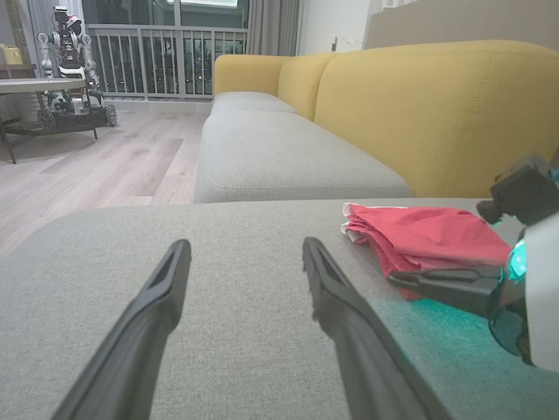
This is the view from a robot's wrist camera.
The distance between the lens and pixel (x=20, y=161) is 64.9 in.
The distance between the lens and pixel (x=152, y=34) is 135.7 in.
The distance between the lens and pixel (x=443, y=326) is 11.0 in.
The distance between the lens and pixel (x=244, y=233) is 15.5 in.
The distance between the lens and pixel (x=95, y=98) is 110.4 in.
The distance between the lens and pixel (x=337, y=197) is 28.8 in.
